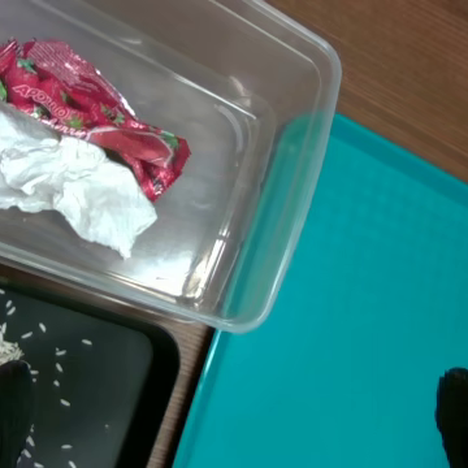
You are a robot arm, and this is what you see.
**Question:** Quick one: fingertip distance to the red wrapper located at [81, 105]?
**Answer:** It measures 22.6 centimetres.

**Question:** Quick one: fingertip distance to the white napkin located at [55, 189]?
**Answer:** It measures 21.1 centimetres.

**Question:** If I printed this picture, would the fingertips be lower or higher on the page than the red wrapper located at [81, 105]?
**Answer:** The fingertips are lower in the picture.

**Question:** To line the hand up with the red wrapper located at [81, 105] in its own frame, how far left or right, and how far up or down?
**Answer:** Move the gripper 9.8 centimetres to the left and 2.9 centimetres up.

